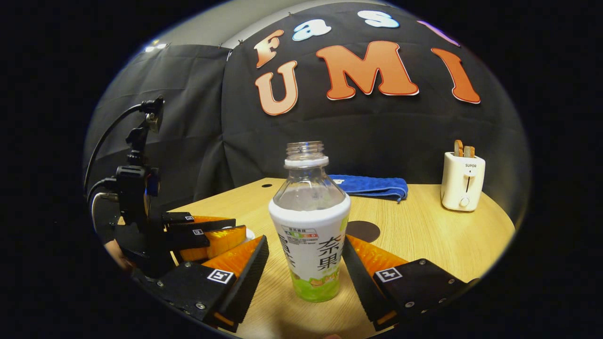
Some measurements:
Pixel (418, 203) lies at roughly 343 mm from the camera.
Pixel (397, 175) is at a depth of 512 mm.
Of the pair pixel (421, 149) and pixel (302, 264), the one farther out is pixel (421, 149).
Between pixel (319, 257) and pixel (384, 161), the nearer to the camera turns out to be pixel (319, 257).
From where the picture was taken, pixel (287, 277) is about 189 mm away.
